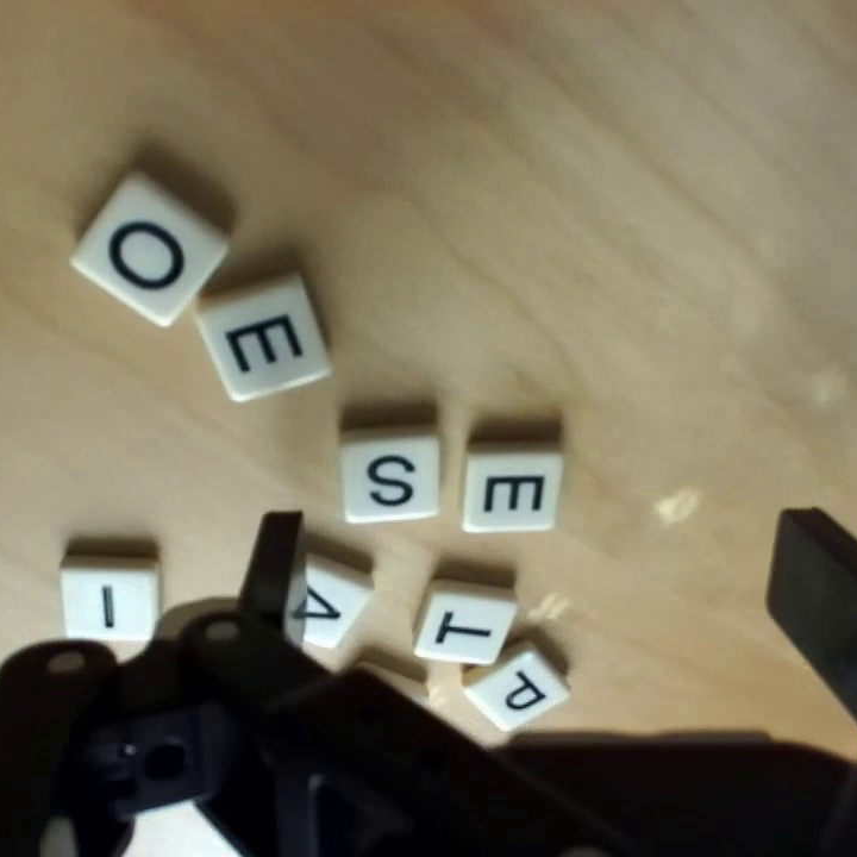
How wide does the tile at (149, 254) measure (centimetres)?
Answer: 1.8
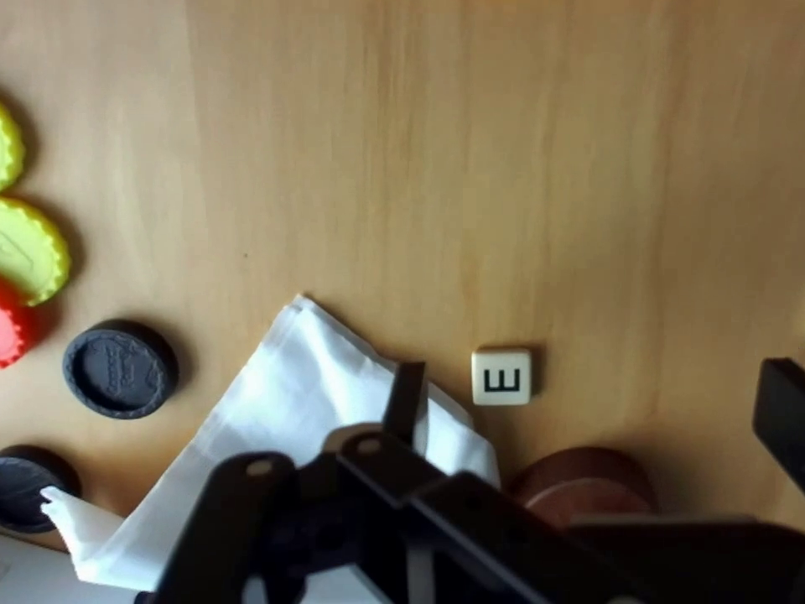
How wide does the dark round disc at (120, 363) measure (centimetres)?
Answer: 3.0
